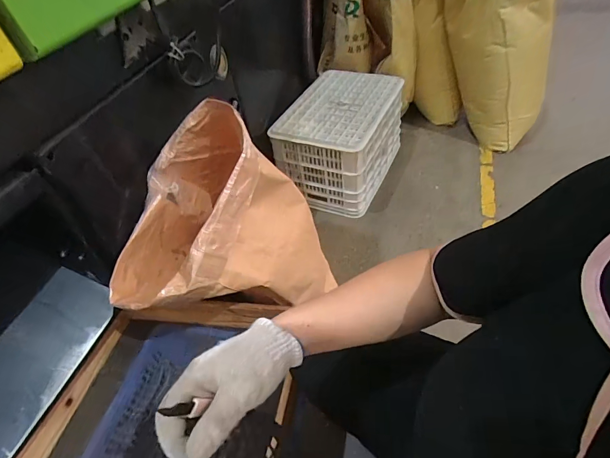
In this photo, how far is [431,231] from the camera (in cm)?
120.4

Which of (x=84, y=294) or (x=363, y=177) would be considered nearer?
(x=84, y=294)

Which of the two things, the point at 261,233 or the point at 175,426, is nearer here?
the point at 175,426

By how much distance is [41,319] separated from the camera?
2.271 ft

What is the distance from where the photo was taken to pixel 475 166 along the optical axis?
54.78 inches

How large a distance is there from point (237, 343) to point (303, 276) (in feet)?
1.45

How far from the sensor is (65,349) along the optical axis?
68.5cm

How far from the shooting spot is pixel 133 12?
2.112ft

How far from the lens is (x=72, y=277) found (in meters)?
0.75

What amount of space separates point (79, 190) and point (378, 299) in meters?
0.53

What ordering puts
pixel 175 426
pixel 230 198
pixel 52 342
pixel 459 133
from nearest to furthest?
pixel 175 426 < pixel 230 198 < pixel 52 342 < pixel 459 133

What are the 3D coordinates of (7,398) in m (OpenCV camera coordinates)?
(-0.496, 0.284, 0.615)

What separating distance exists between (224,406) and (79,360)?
535 mm

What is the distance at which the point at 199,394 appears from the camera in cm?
31.3

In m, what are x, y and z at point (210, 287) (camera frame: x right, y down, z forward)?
(-0.163, 0.102, 0.628)

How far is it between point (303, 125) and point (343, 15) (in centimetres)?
45.3

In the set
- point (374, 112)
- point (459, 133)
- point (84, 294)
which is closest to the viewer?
point (84, 294)

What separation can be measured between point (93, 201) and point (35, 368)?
0.32 metres

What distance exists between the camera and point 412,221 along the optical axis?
4.061 feet

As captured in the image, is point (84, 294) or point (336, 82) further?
point (336, 82)

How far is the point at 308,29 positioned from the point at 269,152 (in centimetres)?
48.3

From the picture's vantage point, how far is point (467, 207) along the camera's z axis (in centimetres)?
125.6

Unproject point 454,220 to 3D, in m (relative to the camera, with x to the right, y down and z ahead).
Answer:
(0.522, -0.030, 1.216)
